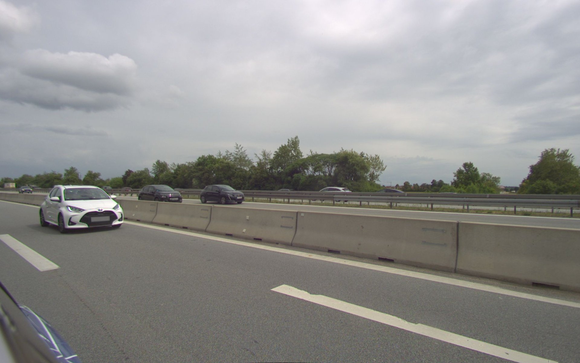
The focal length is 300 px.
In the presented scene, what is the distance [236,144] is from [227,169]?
21.4 feet

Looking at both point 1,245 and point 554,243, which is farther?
point 1,245

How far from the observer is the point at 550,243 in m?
4.27

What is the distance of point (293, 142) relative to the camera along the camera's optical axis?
63042 millimetres

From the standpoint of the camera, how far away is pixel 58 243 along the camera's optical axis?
774 centimetres

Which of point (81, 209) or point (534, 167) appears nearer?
point (81, 209)

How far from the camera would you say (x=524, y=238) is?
14.8ft

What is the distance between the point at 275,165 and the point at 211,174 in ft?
72.0

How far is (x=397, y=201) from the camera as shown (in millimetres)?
17587

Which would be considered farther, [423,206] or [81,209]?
[423,206]

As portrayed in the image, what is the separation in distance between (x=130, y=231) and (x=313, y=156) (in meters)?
48.1

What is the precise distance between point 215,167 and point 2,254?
7054 centimetres

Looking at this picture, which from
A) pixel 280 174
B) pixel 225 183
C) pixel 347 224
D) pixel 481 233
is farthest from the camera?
pixel 225 183

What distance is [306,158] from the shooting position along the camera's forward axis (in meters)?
58.8

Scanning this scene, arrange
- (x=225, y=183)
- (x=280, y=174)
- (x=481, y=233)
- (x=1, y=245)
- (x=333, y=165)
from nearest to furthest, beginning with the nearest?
1. (x=481, y=233)
2. (x=1, y=245)
3. (x=333, y=165)
4. (x=280, y=174)
5. (x=225, y=183)

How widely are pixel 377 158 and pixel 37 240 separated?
53.8 meters

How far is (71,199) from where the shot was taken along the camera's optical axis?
1102cm

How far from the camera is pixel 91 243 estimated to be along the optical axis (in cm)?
768

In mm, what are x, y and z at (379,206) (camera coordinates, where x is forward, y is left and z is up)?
(20824, -6477, -1717)

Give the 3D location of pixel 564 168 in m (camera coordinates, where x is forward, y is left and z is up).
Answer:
(53.01, -49.02, 2.09)

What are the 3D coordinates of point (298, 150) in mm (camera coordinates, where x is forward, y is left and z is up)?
(62407, -2730, 6055)

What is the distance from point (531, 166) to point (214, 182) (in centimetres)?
6775

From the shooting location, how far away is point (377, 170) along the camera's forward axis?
191 feet
